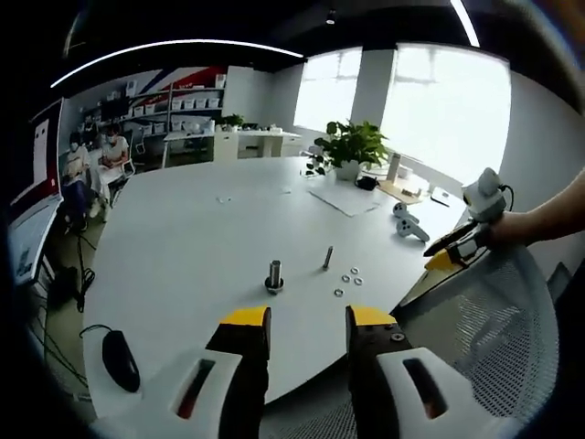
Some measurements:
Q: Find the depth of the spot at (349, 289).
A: around 38.2 cm
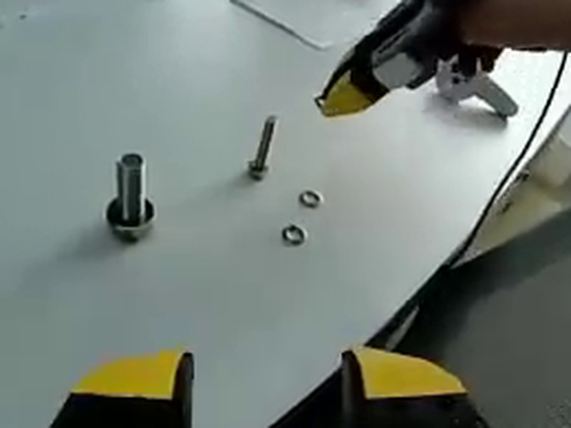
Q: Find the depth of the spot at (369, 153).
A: around 48.8 cm
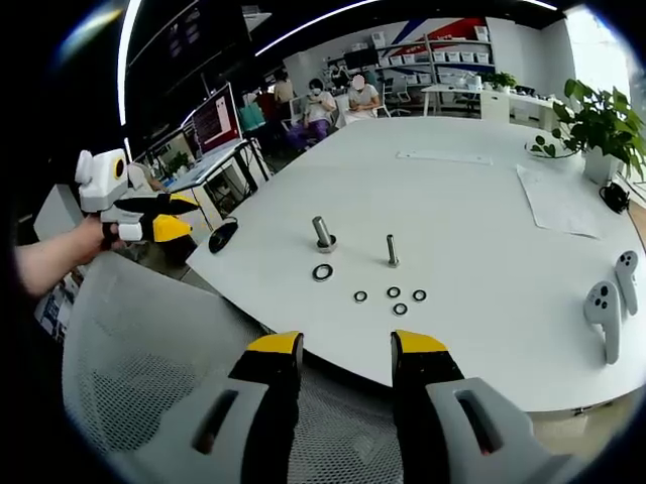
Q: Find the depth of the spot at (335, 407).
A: around 19.3 cm
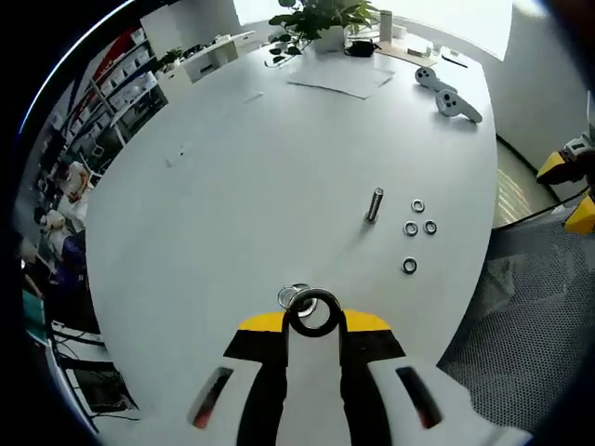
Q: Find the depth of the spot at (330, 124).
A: around 32.7 cm
